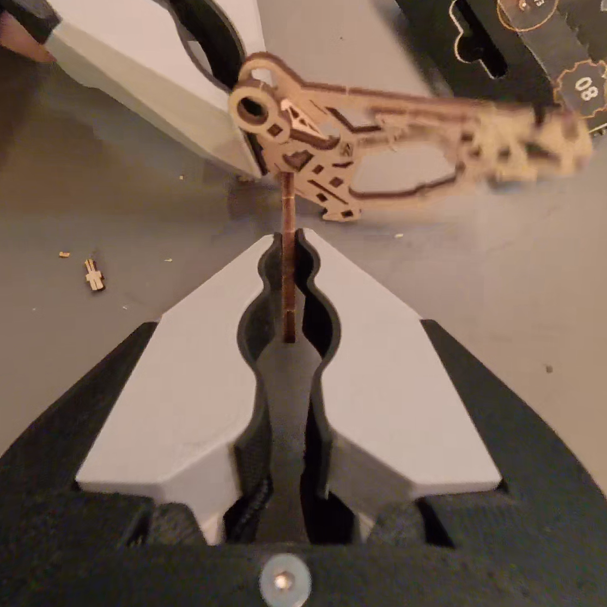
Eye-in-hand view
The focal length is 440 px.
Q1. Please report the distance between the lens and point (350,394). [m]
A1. approximately 0.079 m

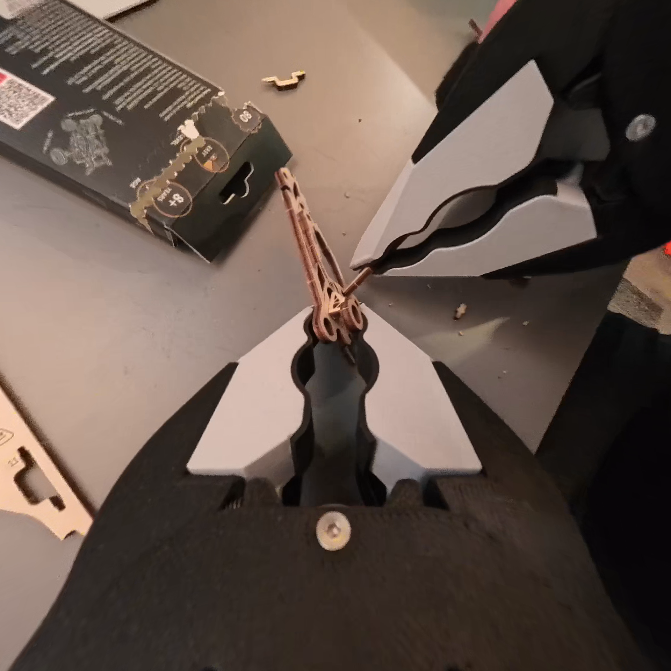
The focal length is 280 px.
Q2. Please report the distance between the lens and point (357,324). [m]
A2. approximately 0.116 m

